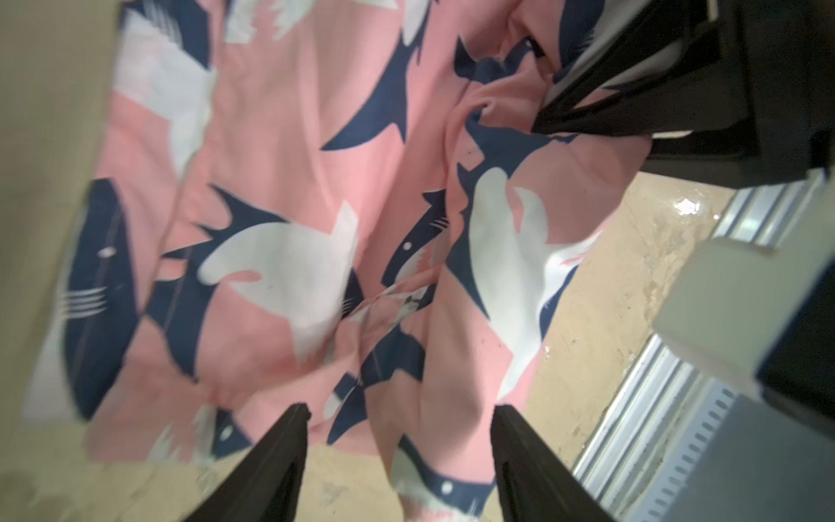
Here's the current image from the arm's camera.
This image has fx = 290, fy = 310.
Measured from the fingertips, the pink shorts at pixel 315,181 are 9.1cm away.
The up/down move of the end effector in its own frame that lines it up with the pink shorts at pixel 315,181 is 5.9cm up.
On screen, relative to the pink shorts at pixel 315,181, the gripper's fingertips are lower.
